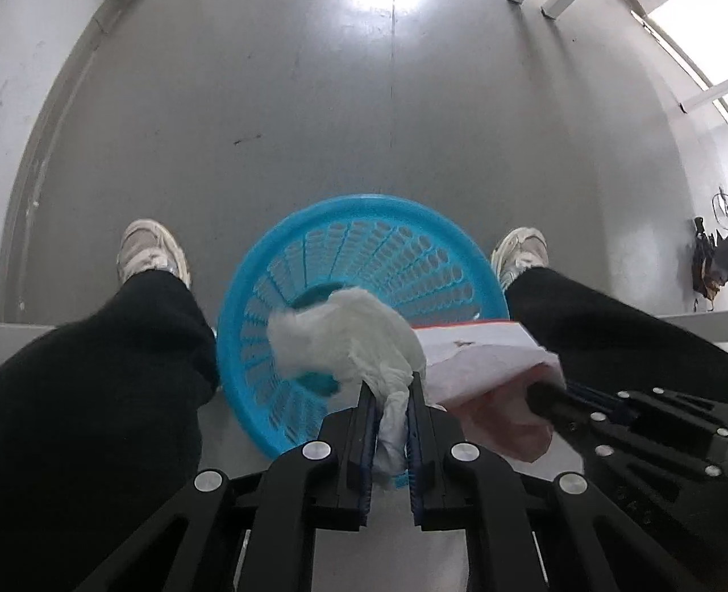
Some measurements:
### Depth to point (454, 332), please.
Approx. 206 millimeters

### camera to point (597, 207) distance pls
Approx. 695 millimeters

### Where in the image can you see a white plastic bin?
No white plastic bin in this image

